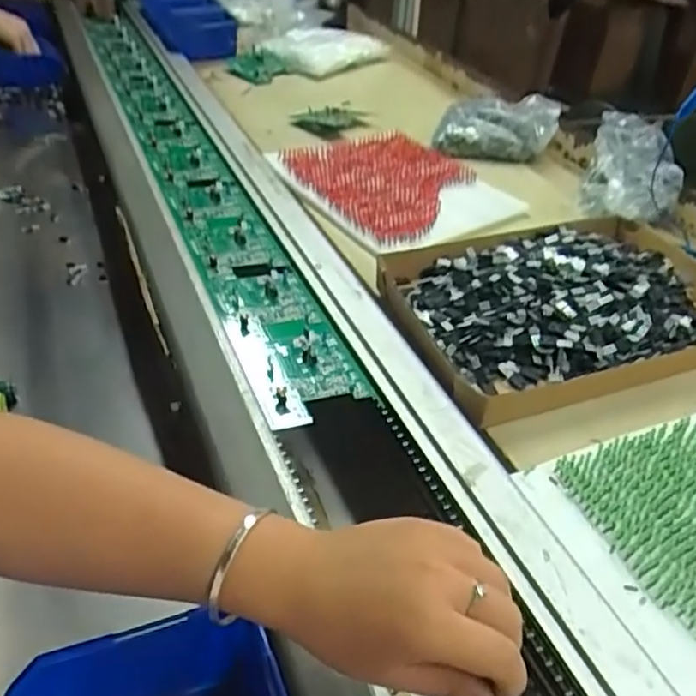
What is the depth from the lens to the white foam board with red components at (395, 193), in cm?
85.0
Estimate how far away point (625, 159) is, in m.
0.710
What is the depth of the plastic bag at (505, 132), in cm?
95.1
